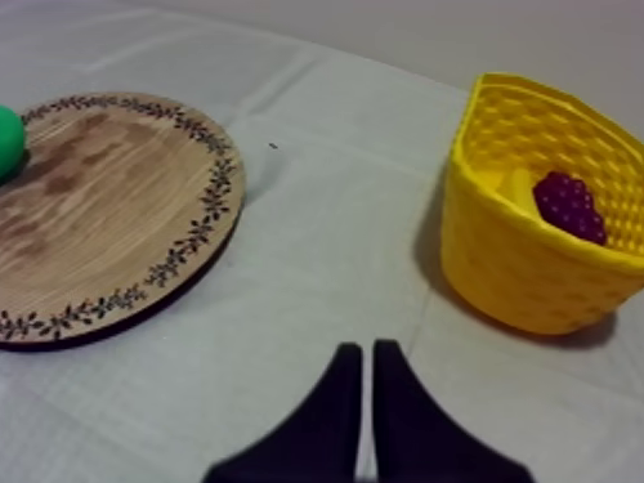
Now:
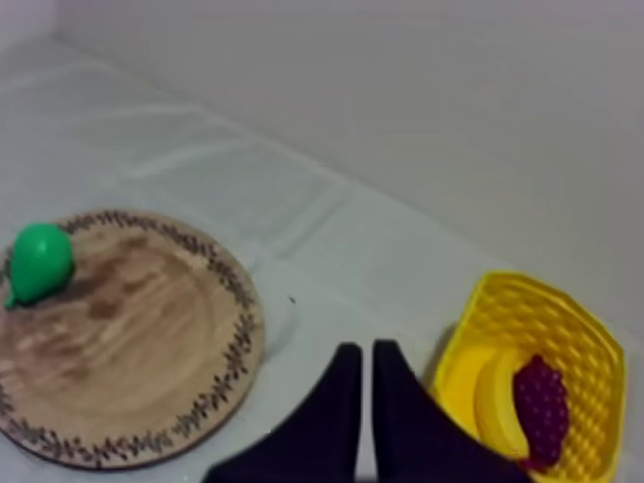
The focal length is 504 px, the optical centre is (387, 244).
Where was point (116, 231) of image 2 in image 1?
[73, 113]
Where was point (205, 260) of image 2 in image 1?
[171, 121]
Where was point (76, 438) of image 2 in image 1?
[31, 313]
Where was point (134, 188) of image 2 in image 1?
[90, 80]
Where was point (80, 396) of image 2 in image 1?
[36, 270]
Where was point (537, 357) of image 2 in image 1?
[553, 173]
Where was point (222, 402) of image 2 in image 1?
[202, 244]
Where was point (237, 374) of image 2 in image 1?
[217, 214]
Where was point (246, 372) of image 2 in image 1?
[228, 211]
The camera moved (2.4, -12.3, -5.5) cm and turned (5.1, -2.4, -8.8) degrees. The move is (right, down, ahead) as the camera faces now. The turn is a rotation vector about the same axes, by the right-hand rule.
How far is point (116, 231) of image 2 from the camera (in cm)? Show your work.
In image 1: (73, 113)
Lens distortion: too large to triangulate
Depth: about 49.9 cm
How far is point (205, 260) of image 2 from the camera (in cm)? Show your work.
In image 1: (171, 121)
Lens distortion: too large to triangulate
Depth: about 50.9 cm
